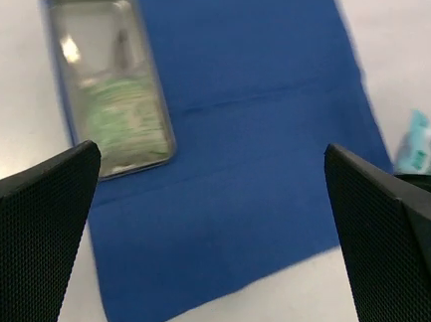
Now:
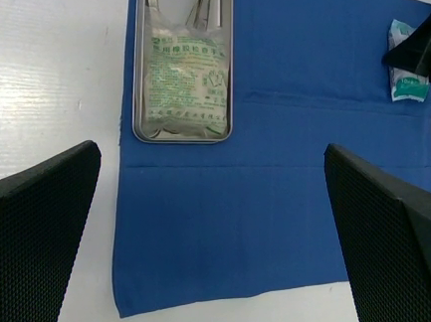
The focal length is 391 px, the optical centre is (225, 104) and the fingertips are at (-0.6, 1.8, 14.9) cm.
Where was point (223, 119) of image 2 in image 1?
[163, 140]
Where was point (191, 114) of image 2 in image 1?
[133, 144]
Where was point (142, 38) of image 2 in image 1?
[72, 92]
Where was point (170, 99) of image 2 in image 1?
[110, 137]
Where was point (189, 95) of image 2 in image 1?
[126, 128]
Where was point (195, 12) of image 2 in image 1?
[115, 56]
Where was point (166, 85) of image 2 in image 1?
[103, 126]
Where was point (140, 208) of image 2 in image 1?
[114, 239]
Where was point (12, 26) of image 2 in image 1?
out of view
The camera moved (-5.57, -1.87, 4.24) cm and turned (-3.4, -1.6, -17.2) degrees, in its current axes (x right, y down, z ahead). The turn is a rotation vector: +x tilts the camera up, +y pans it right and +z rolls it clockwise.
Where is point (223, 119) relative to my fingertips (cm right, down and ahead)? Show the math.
In image 1: (163, 140)
Lens distortion: small
With the camera's turn undone = (163, 140) rotated by (3.4, 1.6, 17.2) degrees = (170, 99)
Parallax in x = 170 − 223 = -53 px
Pixels from centre = 170 − 225 = -55 px
Depth = (focal length × move right − pixels from centre × move ahead) / parallax = (391 × (-5.57) − (-55) × 4.24) / (-53) = (-2177.87 − (-233.2)) / (-53) = -1944.67 / (-53) = 36.7 cm
Right of the camera = (x − centre x) × depth / focal length = (223 − 225) × 36.7 / 391 = -0.2 cm
Down from the camera = (y − centre y) × depth / focal length = (119 − 104) × 36.7 / 391 = 1.4 cm
Offset = (right, down, depth) − fingertips = (-0.2, 1.4, 36.7) − (-0.6, 1.8, 14.9) = (0.4, -0.4, 21.8) cm
Between the fingers? no
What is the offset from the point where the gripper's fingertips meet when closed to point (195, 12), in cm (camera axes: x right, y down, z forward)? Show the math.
In image 1: (115, 56)
Lens distortion: small
With the camera's turn undone = (115, 56) rotated by (3.4, 1.6, 17.2) degrees = (148, 4)
Parallax in x = 148 − 195 = -47 px
Pixels from centre = 148 − 225 = -77 px
Depth = (focal length × move right − pixels from centre × move ahead) / parallax = (391 × (-5.57) − (-77) × 4.24) / (-47) = (-2177.87 − (-326.48)) / (-47) = -1851.39 / (-47) = 39.4 cm
Right of the camera = (x − centre x) × depth / focal length = (195 − 225) × 39.4 / 391 = -3.0 cm
Down from the camera = (y − centre y) × depth / focal length = (12 − 104) × 39.4 / 391 = -9.3 cm
Offset = (right, down, depth) − fingertips = (-3.0, -9.3, 39.4) − (-0.6, 1.8, 14.9) = (-2.4, -11.1, 24.5) cm
Between the fingers? no
